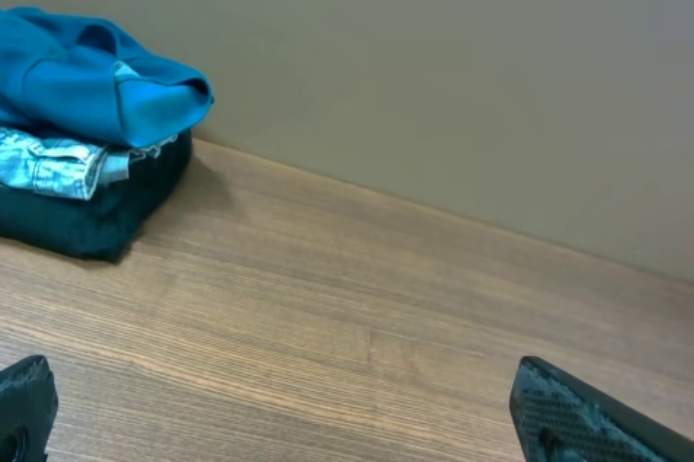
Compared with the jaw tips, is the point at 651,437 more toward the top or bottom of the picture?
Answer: bottom
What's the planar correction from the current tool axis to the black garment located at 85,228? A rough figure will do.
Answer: left by 16 centimeters and down by 10 centimeters
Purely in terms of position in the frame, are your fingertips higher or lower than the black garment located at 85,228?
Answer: lower
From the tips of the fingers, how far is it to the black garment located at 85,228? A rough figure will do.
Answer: 31 centimeters
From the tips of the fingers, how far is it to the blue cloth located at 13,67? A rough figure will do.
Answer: 38 centimeters
